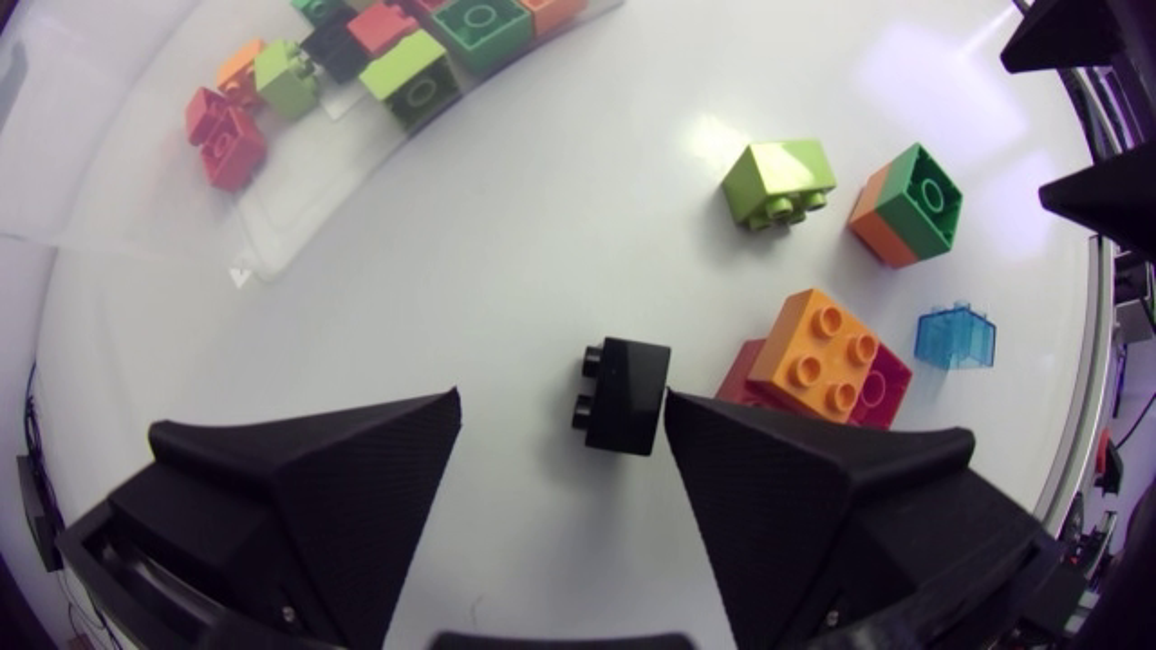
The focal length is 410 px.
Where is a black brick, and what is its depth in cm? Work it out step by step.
Position in the image: (622, 392)
Opposite edges: (610, 449), (630, 339)
Apparent span = √((630 − 610)² + (449 − 339)²) = 112 px
Physical span ≈ 3.0 cm
Depth = focal length × physical span / apparent span = 410 × 3.0 / 112 = 11.0 cm
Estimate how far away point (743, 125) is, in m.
0.153
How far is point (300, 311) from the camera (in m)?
0.151
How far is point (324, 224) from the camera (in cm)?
15.6
